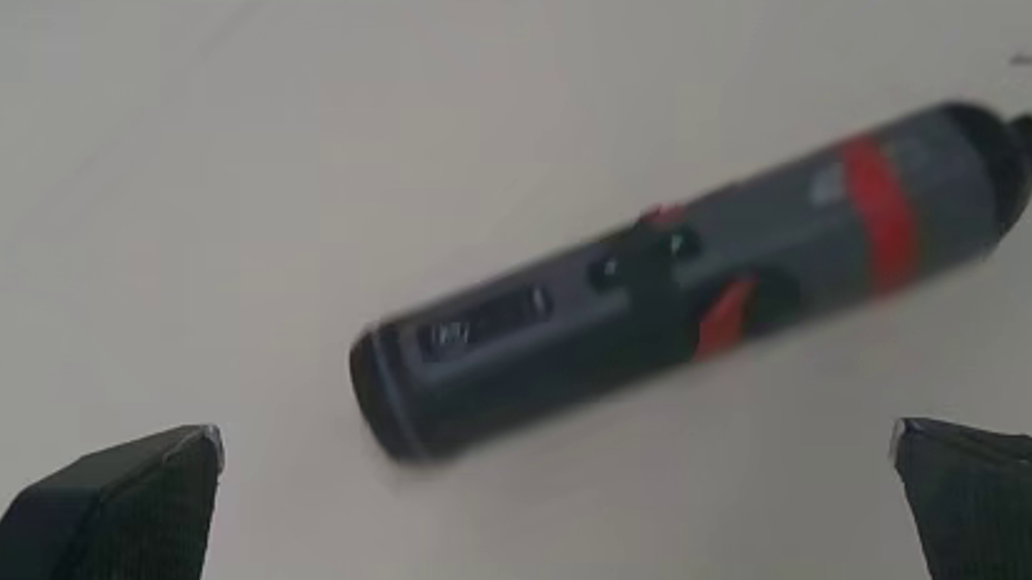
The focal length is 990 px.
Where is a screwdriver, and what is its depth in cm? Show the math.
Position in the image: (708, 273)
Opposite edges: (712, 191), (767, 336)
Size in pixels = √((767 - 712)² + (336 - 191)²) = 155 px
True size ≈ 3.3 cm
Depth = focal length × true size / size in pixels = 990 × 3.3 / 155 = 21.1 cm
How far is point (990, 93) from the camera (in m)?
0.24
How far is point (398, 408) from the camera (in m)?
0.21
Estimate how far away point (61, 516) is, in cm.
7.2
